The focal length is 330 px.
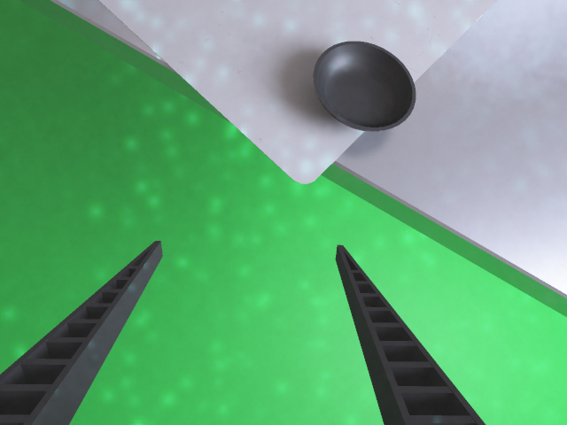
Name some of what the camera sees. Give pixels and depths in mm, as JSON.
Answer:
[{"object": "bowl", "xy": [364, 86], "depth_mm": 274}]

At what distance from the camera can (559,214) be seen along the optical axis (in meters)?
0.27

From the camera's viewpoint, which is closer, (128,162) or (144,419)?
(144,419)

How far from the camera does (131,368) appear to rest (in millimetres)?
862

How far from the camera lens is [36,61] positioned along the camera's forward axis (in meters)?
1.09

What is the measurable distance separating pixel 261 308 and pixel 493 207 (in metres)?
0.79

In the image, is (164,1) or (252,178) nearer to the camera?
(164,1)

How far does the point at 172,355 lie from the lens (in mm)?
886

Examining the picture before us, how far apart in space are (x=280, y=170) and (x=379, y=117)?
0.85 metres

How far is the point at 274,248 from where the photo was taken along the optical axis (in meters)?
1.02

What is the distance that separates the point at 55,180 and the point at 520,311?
5.057 feet

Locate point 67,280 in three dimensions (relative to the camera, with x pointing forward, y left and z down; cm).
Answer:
(90.3, 59.8, 18.8)

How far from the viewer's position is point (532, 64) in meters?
0.32

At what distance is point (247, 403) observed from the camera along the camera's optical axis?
87.9 centimetres

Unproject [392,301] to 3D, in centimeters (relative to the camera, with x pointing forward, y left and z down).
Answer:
(102.8, -34.5, 28.1)

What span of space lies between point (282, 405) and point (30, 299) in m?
0.74

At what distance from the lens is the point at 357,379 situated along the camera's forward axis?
0.94 meters

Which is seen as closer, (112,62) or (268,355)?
(268,355)
